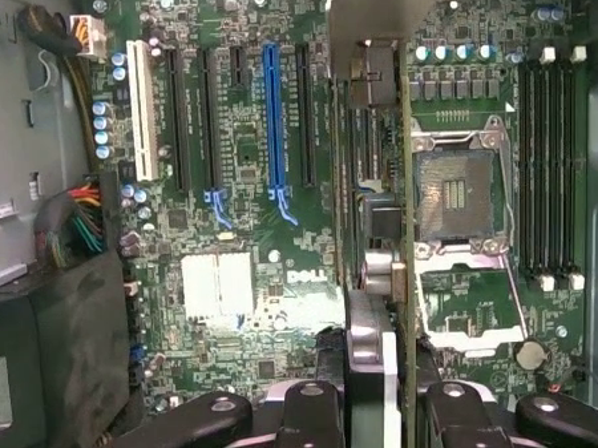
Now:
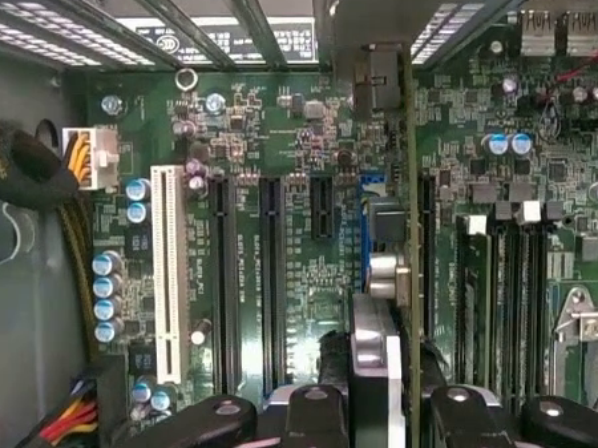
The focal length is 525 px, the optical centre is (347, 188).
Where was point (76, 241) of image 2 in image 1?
[81, 91]
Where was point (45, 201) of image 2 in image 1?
[65, 49]
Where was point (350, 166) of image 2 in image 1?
[256, 42]
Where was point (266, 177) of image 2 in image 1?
[201, 48]
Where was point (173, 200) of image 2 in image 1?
[142, 62]
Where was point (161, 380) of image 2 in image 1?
[139, 178]
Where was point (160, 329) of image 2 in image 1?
[137, 146]
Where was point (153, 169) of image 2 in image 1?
[128, 43]
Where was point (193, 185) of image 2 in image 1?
[154, 53]
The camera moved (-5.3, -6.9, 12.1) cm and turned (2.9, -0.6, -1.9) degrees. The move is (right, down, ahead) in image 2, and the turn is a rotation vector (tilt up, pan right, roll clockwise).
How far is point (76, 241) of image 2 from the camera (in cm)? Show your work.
Match in image 1: (81, 91)
Lens distortion: small
With the camera's turn undone = (81, 91) rotated by (-2.9, 0.6, 1.9) degrees = (93, 110)
Parallax in y = 110 − 241 = -131 px
Pixels from centre = 110 − 188 = -78 px
Depth = (focal length × move down − pixels from centre × move ahead) / parallax = (525 × (-6.9) − (-78) × 12.1) / (-131) = (-3622.5 − (-943.8)) / (-131) = -2678.7 / (-131) = 20.4 cm
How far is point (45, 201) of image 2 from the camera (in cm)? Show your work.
Match in image 1: (65, 49)
Lens distortion: small
With the camera's turn undone = (65, 49) rotated by (-2.9, 0.6, 1.9) degrees = (80, 69)
Parallax in y = 69 − 201 = -132 px
Pixels from centre = 69 − 188 = -119 px
Depth = (focal length × move down − pixels from centre × move ahead) / parallax = (525 × (-6.9) − (-119) × 12.1) / (-132) = (-3622.5 − (-1439.9)) / (-132) = -2182.6 / (-132) = 16.5 cm
